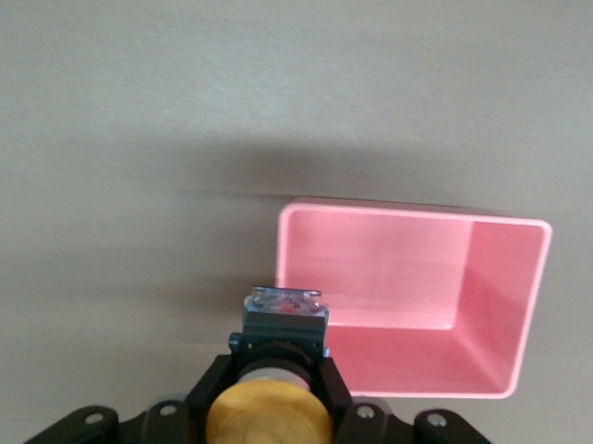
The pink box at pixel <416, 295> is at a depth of 292mm.
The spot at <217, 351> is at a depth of 294mm.
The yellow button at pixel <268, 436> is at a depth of 117mm.
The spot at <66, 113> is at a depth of 254mm.
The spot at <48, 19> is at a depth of 242mm.
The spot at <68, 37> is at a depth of 245mm.
